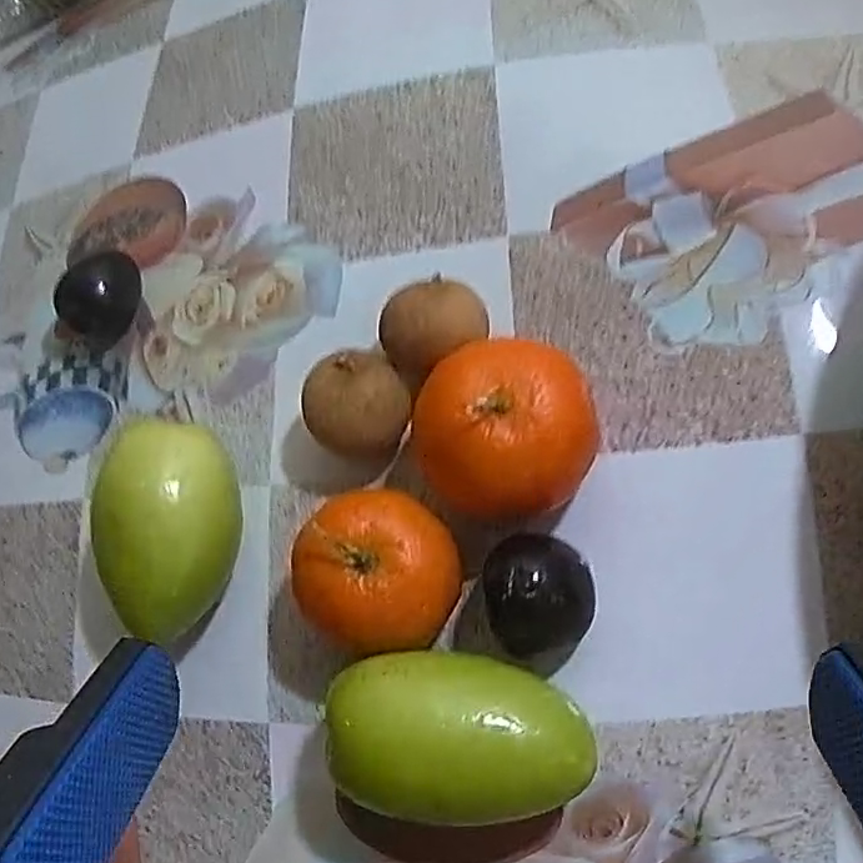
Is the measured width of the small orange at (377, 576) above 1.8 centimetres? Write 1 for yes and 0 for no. 1
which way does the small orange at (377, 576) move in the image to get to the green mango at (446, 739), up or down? Down
